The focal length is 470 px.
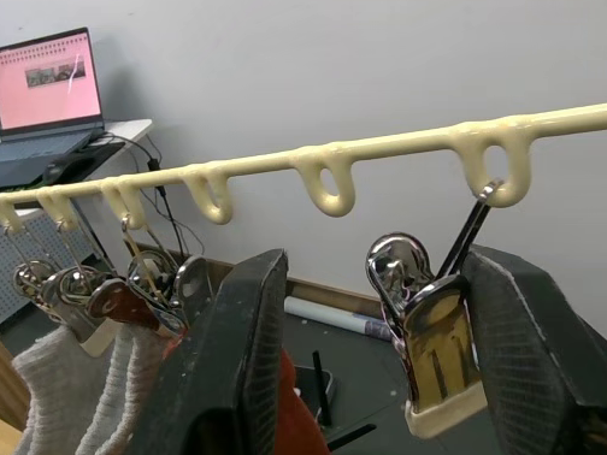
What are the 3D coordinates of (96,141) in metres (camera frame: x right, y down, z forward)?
(-0.462, -0.194, 1.073)

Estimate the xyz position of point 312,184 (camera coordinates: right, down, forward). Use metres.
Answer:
(0.002, -0.009, 0.099)

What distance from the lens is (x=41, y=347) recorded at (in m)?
0.179

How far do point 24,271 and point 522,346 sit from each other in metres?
0.171

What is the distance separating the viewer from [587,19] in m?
0.637

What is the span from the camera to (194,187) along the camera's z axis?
0.117m

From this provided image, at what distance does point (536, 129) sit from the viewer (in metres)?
0.084

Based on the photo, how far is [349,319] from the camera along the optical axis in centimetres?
119.7

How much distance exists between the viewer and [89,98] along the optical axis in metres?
1.107

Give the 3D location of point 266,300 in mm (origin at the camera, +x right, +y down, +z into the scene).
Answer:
(-6, 12, 78)

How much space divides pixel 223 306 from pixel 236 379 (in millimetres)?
16

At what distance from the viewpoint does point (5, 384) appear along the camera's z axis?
46.1cm

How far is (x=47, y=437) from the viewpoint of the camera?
192 millimetres

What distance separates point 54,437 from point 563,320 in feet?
0.649

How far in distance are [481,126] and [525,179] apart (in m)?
0.014

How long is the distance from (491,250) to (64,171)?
97.1 centimetres

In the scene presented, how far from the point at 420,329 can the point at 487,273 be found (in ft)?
0.062

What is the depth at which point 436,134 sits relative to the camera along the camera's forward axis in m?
0.091
